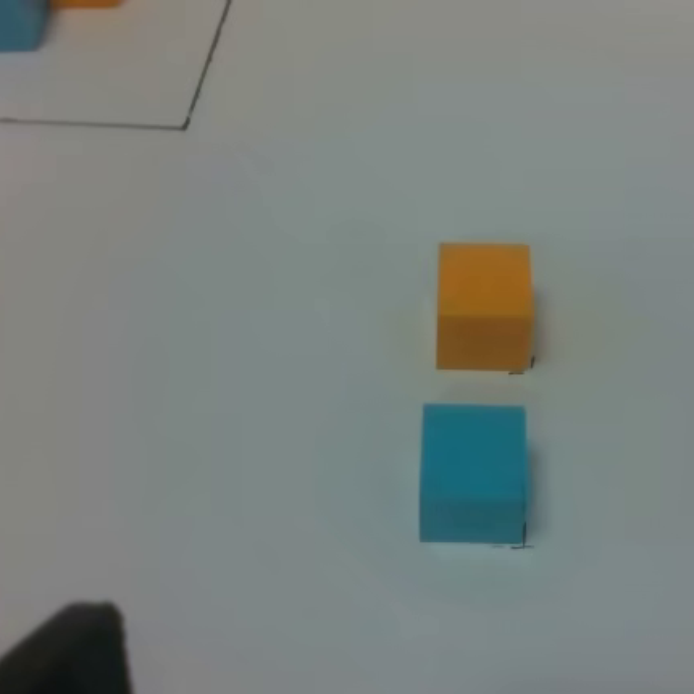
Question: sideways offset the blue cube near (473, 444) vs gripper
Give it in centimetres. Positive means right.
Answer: +2.5

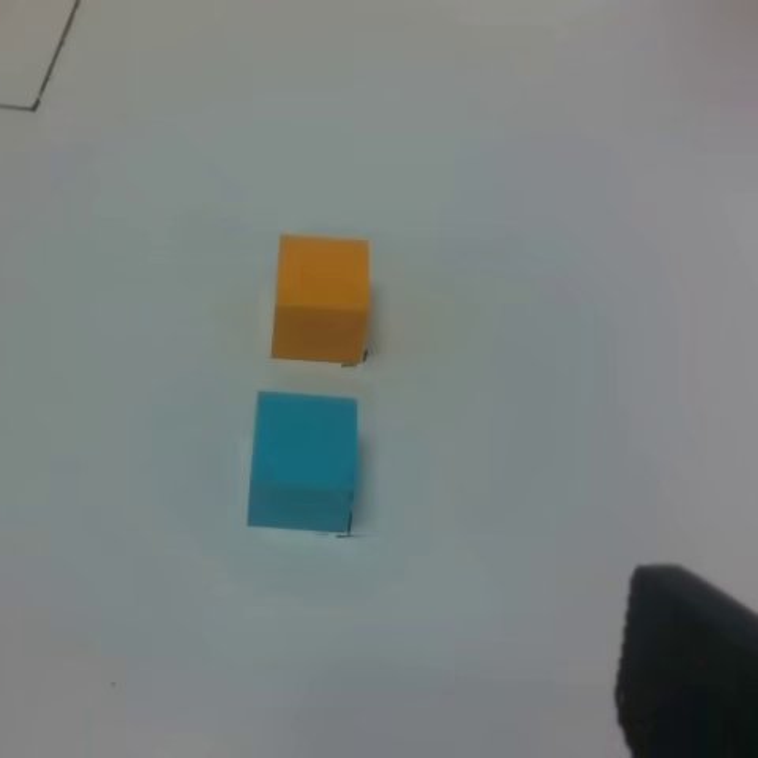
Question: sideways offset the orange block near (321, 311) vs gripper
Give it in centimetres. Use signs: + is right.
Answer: +3.4

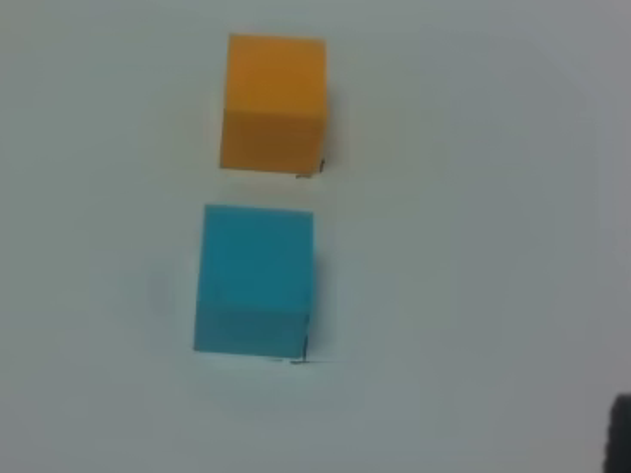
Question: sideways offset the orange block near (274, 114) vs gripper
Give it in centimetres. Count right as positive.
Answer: +3.4

